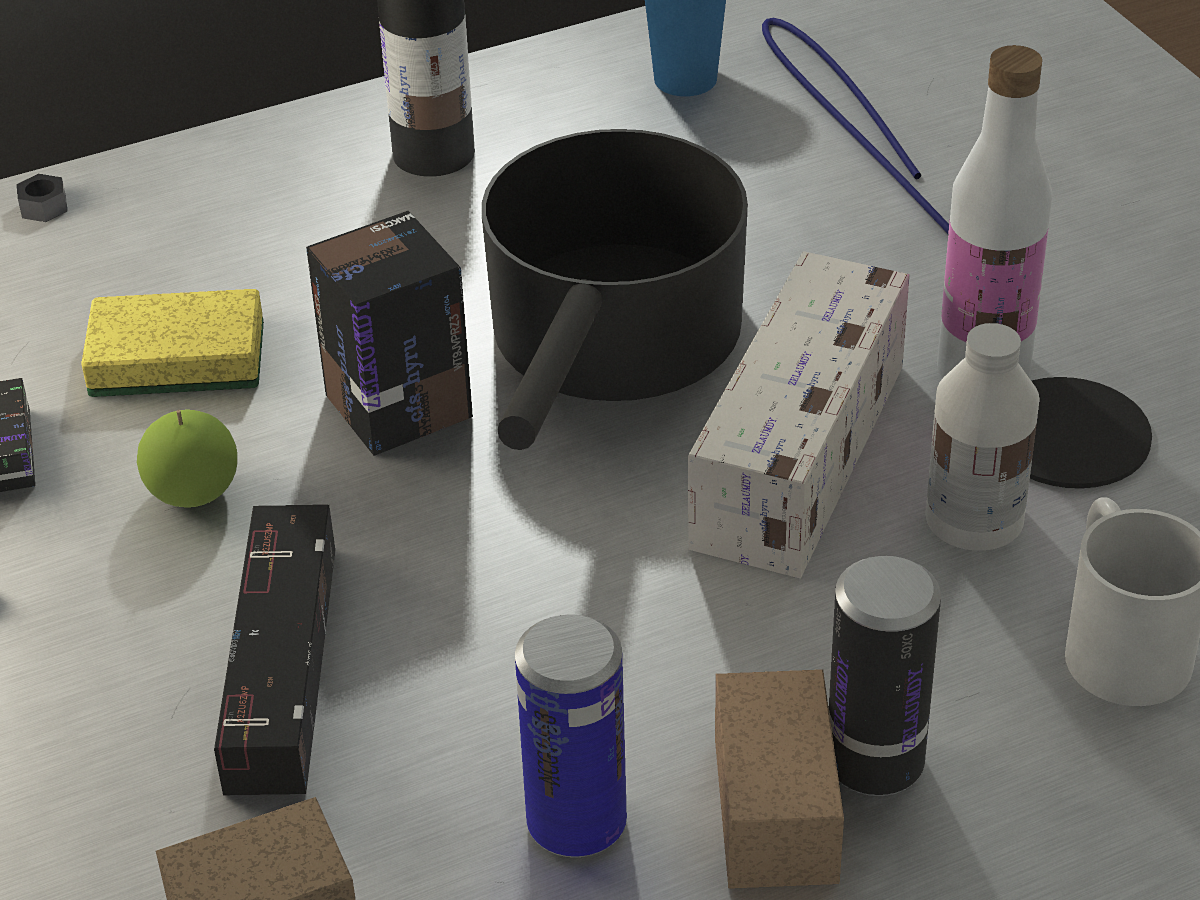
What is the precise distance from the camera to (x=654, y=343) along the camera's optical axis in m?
1.492

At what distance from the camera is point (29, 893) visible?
4.058 feet

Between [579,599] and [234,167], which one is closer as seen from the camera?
[579,599]

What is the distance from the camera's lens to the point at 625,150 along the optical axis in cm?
159.0

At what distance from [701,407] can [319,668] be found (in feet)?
1.044

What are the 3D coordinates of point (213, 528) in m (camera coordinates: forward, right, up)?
(1.441, -0.234, -0.047)

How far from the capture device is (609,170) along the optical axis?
160.0 centimetres

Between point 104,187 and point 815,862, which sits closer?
point 815,862

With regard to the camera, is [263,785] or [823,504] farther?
[823,504]

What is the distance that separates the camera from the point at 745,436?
1.376 meters

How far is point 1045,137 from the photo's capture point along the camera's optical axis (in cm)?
173.0

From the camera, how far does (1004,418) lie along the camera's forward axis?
4.418 feet

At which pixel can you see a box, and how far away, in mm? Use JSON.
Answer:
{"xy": [276, 652], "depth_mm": 1309}

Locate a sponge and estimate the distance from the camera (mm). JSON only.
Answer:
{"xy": [173, 343], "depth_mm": 1531}

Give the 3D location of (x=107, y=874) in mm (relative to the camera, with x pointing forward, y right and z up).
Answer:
(1245, -257, -222)

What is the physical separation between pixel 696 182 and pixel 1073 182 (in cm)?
29.1

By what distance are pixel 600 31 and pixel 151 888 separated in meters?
0.861

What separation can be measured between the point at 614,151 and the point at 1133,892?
24.53 inches

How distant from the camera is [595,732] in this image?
1181 millimetres
